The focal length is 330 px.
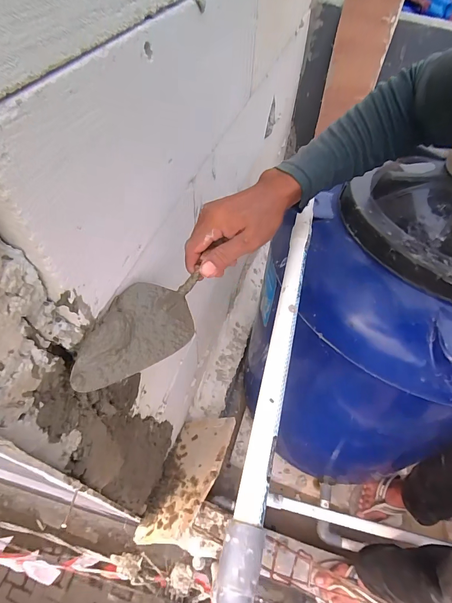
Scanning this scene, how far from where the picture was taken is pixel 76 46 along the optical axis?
8.62 inches

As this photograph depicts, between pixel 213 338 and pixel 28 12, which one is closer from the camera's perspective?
pixel 28 12

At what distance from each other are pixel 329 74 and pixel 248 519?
1.34m

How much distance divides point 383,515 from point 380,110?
1110 mm

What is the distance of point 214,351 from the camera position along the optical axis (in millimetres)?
1161

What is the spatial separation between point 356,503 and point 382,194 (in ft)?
3.15

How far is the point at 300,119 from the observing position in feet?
4.67

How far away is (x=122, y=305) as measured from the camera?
0.35 m

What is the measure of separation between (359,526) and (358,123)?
0.84 m

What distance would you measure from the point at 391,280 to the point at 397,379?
16.4 centimetres

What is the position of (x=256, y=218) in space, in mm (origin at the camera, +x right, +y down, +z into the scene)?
(33, -91, 357)

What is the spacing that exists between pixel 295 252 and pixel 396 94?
21.3 cm

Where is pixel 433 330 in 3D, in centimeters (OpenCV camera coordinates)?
(32.3, 4.5, 51.1)

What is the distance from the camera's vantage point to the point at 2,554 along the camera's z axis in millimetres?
1177

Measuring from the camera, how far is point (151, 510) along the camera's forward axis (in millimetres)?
769

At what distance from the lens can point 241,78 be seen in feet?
1.97

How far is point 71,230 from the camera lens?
0.879 ft

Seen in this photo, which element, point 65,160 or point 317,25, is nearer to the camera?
point 65,160

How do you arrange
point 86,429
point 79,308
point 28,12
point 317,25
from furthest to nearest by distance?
point 317,25
point 86,429
point 79,308
point 28,12

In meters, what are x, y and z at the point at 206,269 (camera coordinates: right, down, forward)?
(-0.022, -0.036, 0.370)

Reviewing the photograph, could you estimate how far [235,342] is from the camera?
1.23m

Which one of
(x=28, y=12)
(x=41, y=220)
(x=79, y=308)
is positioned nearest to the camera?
(x=28, y=12)

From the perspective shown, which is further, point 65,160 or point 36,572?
point 36,572
